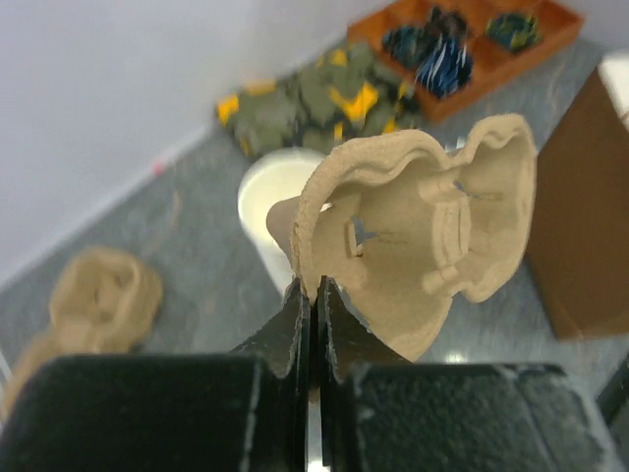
The point at (x=74, y=106) lies at a distance from the moulded pulp cup carrier at (x=423, y=256) of about 54.8 cm.
The straight-line distance between the point at (x=149, y=211) and the point at (x=486, y=98) is 61.8 cm.
Out of the moulded pulp cup carrier at (x=423, y=256) and the point at (x=74, y=106), closest to the camera is the moulded pulp cup carrier at (x=423, y=256).
